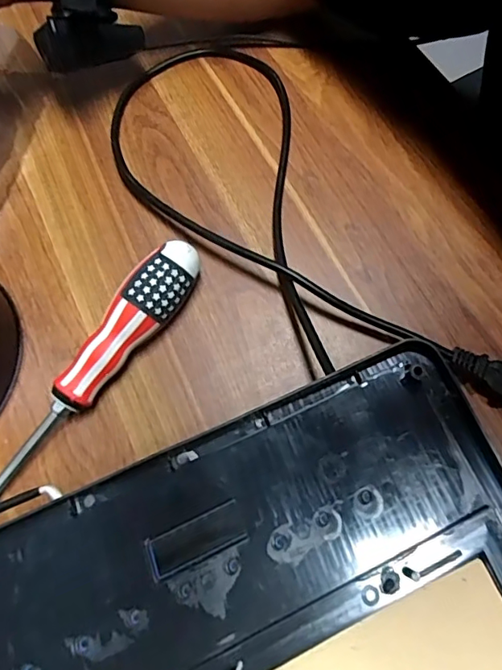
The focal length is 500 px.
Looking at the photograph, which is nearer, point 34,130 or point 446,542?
point 446,542

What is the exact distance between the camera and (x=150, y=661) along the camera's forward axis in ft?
0.757

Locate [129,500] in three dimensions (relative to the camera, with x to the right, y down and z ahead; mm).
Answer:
(-53, 71, 252)

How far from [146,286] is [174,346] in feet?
0.153

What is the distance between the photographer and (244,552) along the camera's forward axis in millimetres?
240

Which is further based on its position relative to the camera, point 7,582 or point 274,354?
point 274,354

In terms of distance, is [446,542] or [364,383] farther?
[364,383]

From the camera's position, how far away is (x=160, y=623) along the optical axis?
0.235 metres

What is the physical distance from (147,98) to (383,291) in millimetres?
249

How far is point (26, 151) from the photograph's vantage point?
1.264ft

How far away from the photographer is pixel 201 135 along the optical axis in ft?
1.243

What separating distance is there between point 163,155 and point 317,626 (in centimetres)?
31.4

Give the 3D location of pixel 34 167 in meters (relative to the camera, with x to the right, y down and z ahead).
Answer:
(-0.162, -0.132, 0.382)

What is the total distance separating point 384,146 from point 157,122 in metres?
0.183

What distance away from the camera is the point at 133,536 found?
0.814ft

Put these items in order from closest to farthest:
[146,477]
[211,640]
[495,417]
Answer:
[211,640] < [146,477] < [495,417]

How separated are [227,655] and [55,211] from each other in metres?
0.292

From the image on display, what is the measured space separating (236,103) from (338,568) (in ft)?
1.085

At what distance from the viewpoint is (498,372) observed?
0.295 metres

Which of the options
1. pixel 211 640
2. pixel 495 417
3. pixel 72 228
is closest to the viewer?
pixel 211 640

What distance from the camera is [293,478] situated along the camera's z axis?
0.248 meters

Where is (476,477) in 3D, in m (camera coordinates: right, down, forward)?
(0.109, 0.065, 0.240)

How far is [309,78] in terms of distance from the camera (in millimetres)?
390
